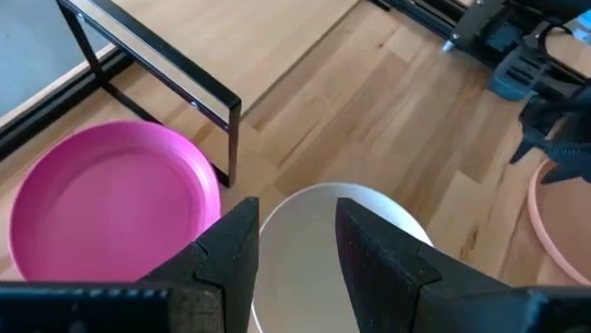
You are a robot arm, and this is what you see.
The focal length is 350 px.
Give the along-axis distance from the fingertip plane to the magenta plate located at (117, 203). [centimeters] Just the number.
23.0

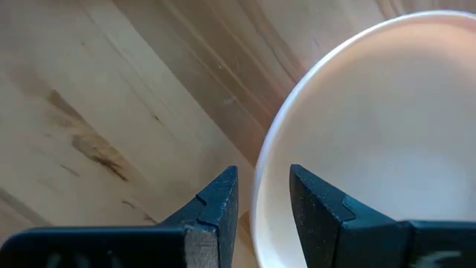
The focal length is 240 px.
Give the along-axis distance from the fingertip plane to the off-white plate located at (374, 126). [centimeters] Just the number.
3.5

